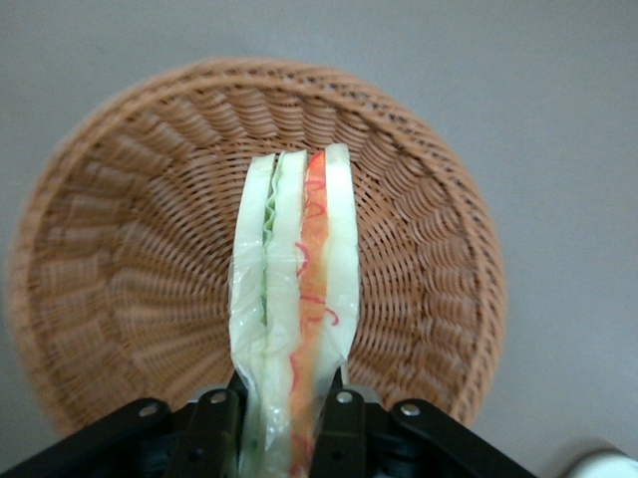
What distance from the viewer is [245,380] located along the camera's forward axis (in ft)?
0.43

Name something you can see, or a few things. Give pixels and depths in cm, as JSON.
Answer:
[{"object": "basket", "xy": [120, 269], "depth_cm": 26.4}, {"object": "sandwich", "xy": [295, 289], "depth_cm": 13.9}]

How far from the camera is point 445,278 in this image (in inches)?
9.81

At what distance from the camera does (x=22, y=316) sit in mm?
227

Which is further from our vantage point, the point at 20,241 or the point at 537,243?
the point at 537,243

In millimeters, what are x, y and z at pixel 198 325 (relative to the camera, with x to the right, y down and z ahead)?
(-87, 57, 273)

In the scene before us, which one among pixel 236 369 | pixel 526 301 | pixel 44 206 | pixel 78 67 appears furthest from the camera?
pixel 526 301

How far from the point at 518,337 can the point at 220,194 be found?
9.56 inches

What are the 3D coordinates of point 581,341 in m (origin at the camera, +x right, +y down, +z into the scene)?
(0.199, 0.074, 0.294)

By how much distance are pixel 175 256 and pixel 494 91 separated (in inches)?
9.70

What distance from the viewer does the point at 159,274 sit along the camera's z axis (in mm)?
267

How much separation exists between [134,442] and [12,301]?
18.2 centimetres

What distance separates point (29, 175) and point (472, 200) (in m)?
0.29

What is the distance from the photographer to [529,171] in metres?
0.27

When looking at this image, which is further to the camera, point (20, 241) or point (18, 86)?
point (18, 86)

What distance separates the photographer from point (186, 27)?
253mm

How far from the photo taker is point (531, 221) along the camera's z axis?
10.95 inches

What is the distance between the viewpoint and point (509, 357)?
0.964 feet
